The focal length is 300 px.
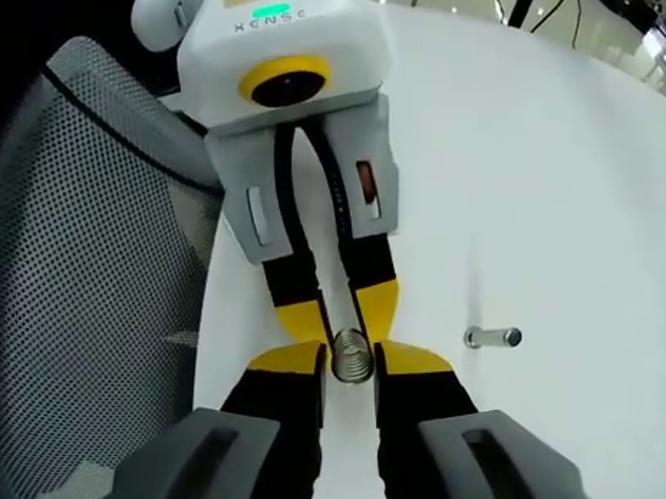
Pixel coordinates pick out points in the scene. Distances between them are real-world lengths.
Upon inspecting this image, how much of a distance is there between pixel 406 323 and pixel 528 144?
21.7 centimetres

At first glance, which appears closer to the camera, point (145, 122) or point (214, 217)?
point (145, 122)

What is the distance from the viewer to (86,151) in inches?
5.06

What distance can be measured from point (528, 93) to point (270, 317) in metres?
0.360

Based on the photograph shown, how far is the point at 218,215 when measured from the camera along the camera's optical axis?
242 mm

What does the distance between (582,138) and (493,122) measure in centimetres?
13.1

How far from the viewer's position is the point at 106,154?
0.143 m

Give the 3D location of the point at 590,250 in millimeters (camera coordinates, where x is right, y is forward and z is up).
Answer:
(244, 213, -10)

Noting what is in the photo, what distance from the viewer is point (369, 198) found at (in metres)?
0.131

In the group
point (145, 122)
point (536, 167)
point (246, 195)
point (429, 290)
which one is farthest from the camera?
point (536, 167)

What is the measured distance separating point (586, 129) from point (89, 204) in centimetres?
48.4

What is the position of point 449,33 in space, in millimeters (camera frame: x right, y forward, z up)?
(153, 299, 275)

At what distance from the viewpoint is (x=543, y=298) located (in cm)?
20.5

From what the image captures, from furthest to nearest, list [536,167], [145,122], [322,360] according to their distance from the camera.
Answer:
[536,167], [145,122], [322,360]

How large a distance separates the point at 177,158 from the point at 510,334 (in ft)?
0.815

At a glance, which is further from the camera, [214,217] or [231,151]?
[214,217]

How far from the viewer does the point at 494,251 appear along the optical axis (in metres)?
0.219

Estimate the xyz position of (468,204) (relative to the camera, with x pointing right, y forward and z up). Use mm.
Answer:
(112, 231, 35)

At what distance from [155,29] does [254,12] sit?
41 millimetres

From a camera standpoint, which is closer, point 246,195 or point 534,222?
point 246,195

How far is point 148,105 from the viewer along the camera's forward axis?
164 millimetres

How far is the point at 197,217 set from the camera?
0.226 meters

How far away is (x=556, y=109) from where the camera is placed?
261 mm
